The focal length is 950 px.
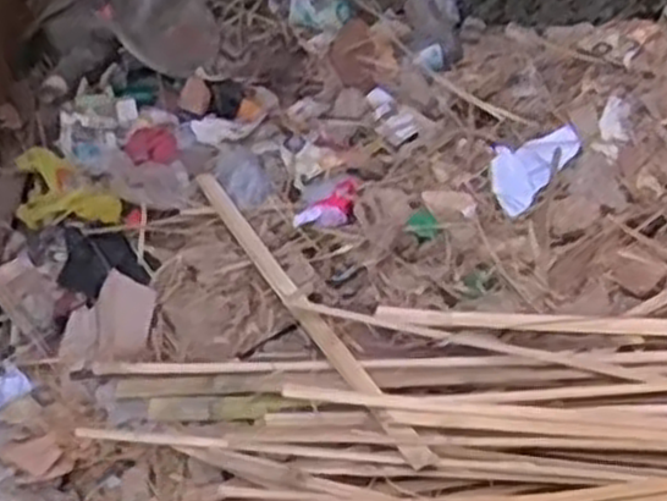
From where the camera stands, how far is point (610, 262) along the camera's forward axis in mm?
1149

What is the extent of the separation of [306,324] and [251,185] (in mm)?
269

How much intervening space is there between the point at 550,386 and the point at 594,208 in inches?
11.96

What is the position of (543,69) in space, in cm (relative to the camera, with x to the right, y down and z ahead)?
(31.4, -26.8, 145.2)

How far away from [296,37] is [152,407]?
0.684 m

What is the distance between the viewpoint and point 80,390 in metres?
1.048

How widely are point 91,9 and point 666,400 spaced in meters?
0.980

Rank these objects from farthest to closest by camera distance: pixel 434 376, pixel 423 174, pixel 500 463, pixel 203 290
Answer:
pixel 423 174 > pixel 203 290 > pixel 434 376 > pixel 500 463

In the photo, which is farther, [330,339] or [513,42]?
[513,42]

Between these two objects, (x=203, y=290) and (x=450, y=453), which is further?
(x=203, y=290)

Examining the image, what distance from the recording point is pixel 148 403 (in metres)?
1.005

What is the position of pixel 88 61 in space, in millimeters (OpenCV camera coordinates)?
(-351, -267, 1412)

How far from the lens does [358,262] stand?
1.152m

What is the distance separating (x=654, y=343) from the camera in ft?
3.353

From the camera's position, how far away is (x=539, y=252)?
1.167 metres

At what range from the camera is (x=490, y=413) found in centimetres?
94.0

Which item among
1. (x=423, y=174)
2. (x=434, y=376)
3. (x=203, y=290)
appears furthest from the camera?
(x=423, y=174)

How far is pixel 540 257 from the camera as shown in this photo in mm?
1159

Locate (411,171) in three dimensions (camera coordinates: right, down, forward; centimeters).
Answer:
(10.4, -10.3, 128.9)

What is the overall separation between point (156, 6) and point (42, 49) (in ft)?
0.587

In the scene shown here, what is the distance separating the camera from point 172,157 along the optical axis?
130.0cm

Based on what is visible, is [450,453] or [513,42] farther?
[513,42]

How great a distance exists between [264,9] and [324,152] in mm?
324
